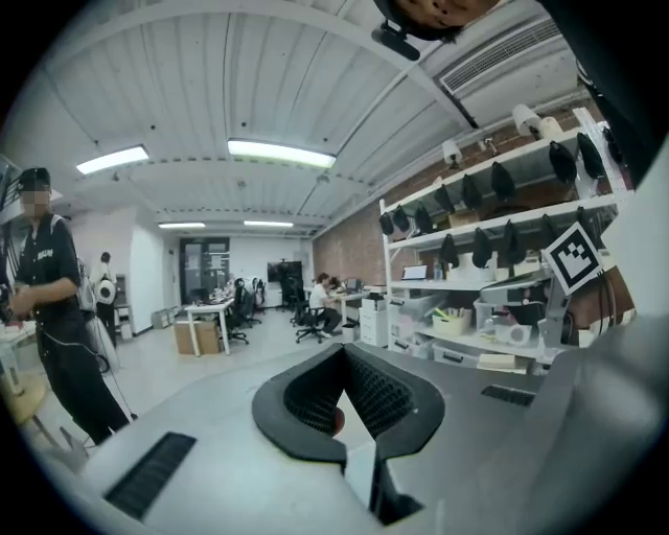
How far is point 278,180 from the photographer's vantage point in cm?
250.7

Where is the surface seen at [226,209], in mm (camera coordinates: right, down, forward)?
(-2736, -1416, 3255)

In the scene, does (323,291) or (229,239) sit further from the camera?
(229,239)

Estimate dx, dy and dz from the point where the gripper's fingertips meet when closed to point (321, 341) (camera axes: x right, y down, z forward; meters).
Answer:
(-0.303, 1.189, 2.409)

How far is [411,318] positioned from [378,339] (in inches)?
38.37

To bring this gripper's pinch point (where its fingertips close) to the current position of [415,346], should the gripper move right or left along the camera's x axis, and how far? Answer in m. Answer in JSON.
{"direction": "right", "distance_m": 0.687}

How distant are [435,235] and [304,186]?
2.532 m

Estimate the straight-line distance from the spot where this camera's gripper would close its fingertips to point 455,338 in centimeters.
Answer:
137.8

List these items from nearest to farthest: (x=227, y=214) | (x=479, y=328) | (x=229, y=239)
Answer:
(x=479, y=328) → (x=227, y=214) → (x=229, y=239)

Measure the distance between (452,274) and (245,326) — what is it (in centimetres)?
395.8

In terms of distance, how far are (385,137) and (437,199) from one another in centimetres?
133.5

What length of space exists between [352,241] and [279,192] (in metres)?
1.874

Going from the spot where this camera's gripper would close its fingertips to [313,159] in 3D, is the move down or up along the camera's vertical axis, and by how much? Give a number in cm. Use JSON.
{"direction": "up", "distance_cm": 130.2}

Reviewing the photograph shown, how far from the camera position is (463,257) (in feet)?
3.287

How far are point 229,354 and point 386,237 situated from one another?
272.0 centimetres

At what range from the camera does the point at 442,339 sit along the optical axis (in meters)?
1.117

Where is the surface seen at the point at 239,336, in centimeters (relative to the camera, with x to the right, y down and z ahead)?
(-178.1, 125.1, 244.9)

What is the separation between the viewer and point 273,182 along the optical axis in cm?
254.6

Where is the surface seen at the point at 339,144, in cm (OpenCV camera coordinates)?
(0.3, -164.9, 181.1)

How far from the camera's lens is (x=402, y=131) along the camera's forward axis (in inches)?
60.69

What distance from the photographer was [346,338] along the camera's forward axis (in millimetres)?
2494

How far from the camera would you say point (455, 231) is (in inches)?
40.94

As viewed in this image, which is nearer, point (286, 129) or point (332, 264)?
point (286, 129)

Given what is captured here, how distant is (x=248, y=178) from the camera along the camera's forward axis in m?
2.290

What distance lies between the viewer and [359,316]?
3358mm

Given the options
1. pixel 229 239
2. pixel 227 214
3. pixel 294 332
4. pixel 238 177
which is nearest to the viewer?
pixel 238 177

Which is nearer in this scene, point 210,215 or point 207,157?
point 207,157
